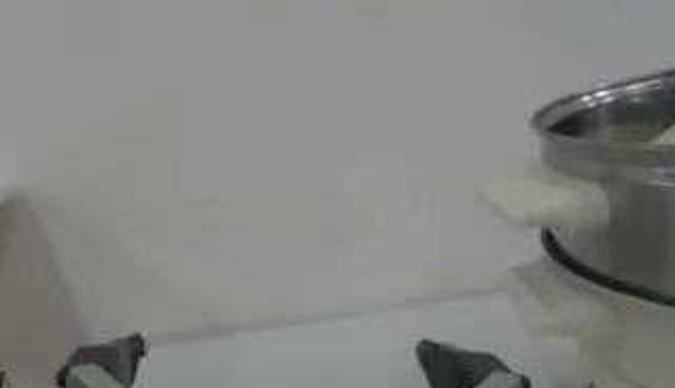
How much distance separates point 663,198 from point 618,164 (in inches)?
1.01

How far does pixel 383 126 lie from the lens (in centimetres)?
70.1

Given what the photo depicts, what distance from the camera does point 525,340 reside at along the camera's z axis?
63.3 centimetres

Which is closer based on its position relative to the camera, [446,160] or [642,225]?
[642,225]

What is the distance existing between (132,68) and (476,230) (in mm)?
382

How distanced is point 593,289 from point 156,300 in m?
0.487

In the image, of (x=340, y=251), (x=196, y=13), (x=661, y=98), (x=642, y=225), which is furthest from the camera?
(x=340, y=251)

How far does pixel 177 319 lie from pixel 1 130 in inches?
10.72

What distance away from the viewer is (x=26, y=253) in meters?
0.721

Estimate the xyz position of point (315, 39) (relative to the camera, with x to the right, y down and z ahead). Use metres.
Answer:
(-0.024, -0.151, 0.681)

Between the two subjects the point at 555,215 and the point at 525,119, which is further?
the point at 525,119

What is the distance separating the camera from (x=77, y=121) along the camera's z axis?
27.21 inches

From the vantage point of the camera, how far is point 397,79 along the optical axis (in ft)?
2.270

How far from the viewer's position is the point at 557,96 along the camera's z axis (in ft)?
2.296

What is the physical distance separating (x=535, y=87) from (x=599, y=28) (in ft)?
0.257

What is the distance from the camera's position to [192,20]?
0.674 m

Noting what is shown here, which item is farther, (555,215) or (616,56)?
(616,56)

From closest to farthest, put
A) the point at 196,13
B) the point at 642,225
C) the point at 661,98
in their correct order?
the point at 642,225 → the point at 661,98 → the point at 196,13

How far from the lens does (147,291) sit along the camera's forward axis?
0.733 metres

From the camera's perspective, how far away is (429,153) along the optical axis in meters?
0.708

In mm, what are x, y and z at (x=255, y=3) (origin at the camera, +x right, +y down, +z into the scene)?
(-81, -186, 672)

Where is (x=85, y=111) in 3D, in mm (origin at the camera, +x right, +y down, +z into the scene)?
(-258, -85, 689)

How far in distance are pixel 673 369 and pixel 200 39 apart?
49.8cm
